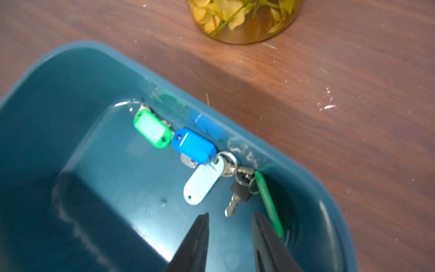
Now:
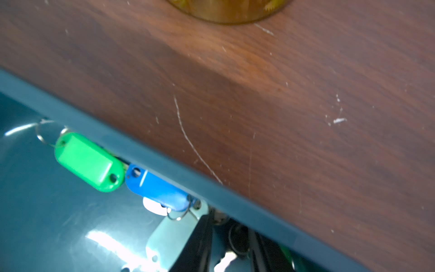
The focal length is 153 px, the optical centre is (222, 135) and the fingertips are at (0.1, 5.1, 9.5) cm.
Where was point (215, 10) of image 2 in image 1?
[235, 37]
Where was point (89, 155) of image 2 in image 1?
[152, 124]
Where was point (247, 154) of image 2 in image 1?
[255, 131]
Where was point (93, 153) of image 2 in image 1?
[155, 123]
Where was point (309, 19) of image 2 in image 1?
[304, 35]
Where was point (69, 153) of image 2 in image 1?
[141, 121]
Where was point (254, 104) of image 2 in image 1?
[261, 96]
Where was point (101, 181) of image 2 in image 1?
[157, 141]
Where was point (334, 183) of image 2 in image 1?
[326, 155]
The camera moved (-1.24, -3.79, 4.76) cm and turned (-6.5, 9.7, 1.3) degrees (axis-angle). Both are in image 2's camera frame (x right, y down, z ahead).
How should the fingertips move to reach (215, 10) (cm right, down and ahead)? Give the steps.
In image 1: (235, 37)
Lens distortion: small
With the camera's turn undone = (235, 37) rotated by (6.5, -9.7, -1.3) degrees = (206, 10)
Shift in x = 206 - 215 = -9 px, too small to triangulate
Depth by eye ≈ 11.7 cm
Right of the camera ≈ -0.6 cm
Down from the camera ≈ -8.9 cm
Offset = (right, down, depth) - fingertips = (-0.6, -8.9, 11.7) - (0.1, 5.1, 9.5) = (-0.7, -14.0, 2.2) cm
Between the fingers? no
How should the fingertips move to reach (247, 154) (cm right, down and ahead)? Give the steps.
In image 1: (255, 131)
Lens distortion: small
With the camera's turn undone = (255, 131) rotated by (6.5, -9.7, -1.3) degrees = (228, 113)
Shift in y = 113 - 154 = -41 px
Pixels from centre = 113 - 135 = -22 px
Depth = (focal length × move down - pixels from centre × move ahead) / shift = (153 × (-3.79) - (-22) × 4.76) / (-41) = (-579.87 - (-104.72)) / (-41) = -475.15 / (-41) = 11.6 cm
Right of the camera = (x - centre x) × depth / focal length = (247 - 222) × 11.6 / 153 = 1.9 cm
Down from the camera = (y - centre y) × depth / focal length = (154 - 135) × 11.6 / 153 = 1.4 cm
Offset = (right, down, depth) - fingertips = (1.9, 1.4, 11.6) - (0.1, 5.1, 9.5) = (1.8, -3.7, 2.1) cm
Between the fingers? no
